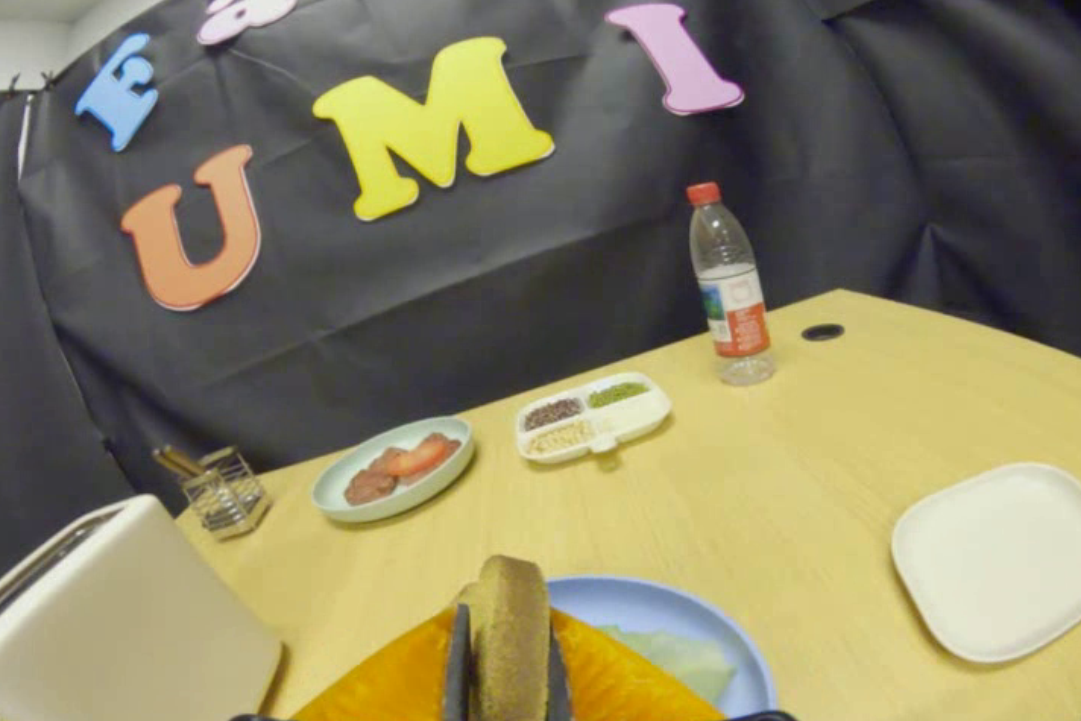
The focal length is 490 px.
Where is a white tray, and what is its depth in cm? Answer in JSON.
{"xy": [630, 418], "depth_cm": 47.3}
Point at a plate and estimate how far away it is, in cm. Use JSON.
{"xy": [327, 494], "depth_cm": 52.5}
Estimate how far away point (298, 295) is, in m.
0.755
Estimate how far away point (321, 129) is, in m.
0.676
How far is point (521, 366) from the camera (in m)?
0.799
